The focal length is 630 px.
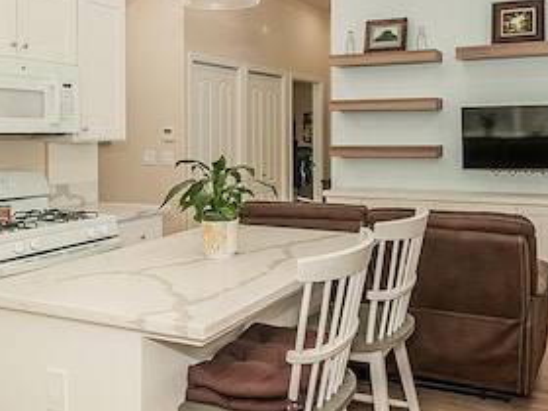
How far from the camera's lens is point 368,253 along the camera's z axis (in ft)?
5.92

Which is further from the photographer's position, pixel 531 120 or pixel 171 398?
pixel 531 120

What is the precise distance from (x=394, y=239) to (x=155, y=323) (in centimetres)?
82

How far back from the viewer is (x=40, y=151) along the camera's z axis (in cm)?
423

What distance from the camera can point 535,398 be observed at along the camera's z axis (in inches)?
123

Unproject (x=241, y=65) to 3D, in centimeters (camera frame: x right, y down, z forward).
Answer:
(-31, -142, 631)

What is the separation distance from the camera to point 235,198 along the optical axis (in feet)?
7.92

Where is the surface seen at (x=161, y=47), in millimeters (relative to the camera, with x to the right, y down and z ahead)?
(-969, -1397, 5580)

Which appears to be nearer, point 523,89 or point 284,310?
point 284,310

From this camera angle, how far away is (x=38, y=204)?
13.4ft

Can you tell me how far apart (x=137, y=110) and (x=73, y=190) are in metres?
1.54

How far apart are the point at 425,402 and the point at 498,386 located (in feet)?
1.22

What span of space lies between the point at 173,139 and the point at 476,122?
2.66 m

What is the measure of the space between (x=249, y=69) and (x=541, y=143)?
3.03 meters

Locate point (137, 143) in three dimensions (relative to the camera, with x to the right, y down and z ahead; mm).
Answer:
(-1196, -573, 5825)

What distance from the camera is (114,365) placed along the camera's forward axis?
187 centimetres

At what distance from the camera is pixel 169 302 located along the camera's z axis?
186 centimetres

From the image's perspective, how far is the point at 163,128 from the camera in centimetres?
567

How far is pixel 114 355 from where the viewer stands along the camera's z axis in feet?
6.11

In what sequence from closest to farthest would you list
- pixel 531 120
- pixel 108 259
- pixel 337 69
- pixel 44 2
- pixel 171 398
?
pixel 171 398
pixel 108 259
pixel 44 2
pixel 531 120
pixel 337 69

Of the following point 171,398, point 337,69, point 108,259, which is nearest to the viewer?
point 171,398

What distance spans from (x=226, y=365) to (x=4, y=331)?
0.68 m

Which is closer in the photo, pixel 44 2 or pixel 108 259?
pixel 108 259
